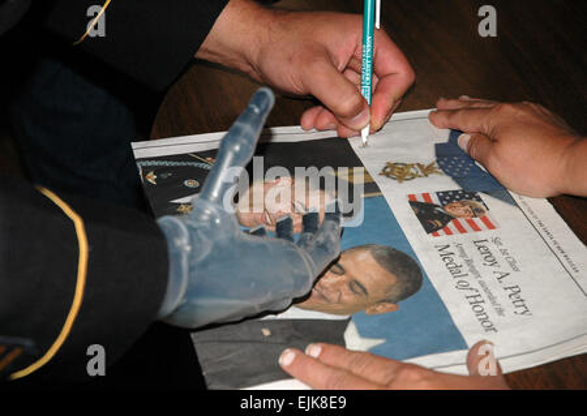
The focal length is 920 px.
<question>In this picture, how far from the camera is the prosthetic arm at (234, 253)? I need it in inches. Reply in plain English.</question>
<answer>Its depth is about 26.5 inches.</answer>
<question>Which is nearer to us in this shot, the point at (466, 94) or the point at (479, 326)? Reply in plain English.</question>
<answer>The point at (479, 326), it seems.</answer>
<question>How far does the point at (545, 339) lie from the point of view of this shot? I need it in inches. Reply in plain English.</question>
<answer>Depth: 28.1 inches.</answer>
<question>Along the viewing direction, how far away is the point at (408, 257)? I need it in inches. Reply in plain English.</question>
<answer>The camera is 30.3 inches from the point at (408, 257).</answer>
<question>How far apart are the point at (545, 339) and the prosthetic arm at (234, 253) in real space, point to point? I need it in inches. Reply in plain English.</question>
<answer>Around 9.9 inches.</answer>
